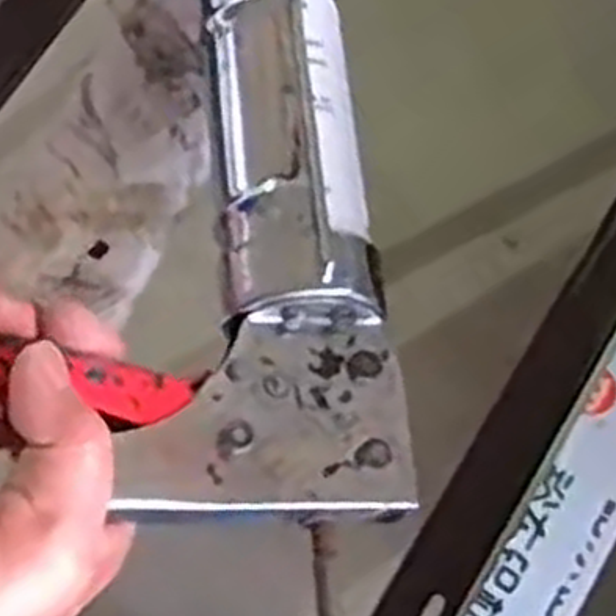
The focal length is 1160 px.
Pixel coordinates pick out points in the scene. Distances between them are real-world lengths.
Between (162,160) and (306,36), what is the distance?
0.335 ft

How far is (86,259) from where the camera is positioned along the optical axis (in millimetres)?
466

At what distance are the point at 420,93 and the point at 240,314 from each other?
95.3 centimetres

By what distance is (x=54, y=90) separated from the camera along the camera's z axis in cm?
48.5

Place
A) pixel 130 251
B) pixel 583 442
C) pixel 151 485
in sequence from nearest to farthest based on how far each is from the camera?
pixel 151 485, pixel 583 442, pixel 130 251

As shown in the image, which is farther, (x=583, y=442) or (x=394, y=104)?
(x=394, y=104)

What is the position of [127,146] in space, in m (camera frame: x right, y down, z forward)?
(-0.076, -0.068, 0.482)

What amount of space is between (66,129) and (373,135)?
2.778ft

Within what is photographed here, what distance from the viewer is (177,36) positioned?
0.50 metres

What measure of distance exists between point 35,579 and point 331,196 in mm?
152

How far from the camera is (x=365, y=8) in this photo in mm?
1278

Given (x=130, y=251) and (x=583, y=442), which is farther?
(x=130, y=251)

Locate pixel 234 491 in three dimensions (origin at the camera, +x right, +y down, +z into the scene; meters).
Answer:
(-0.022, 0.055, 0.349)

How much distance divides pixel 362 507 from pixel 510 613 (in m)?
0.06

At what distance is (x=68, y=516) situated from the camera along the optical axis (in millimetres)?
308

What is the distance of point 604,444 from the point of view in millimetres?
390

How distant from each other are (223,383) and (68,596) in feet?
0.27

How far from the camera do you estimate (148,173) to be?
1.566 ft

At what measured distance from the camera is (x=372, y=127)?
1.30 meters

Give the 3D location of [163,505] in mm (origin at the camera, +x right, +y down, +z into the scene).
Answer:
(-42, 58, 341)

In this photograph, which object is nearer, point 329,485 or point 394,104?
point 329,485

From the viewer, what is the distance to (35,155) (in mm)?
475

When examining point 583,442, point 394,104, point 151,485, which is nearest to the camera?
point 151,485
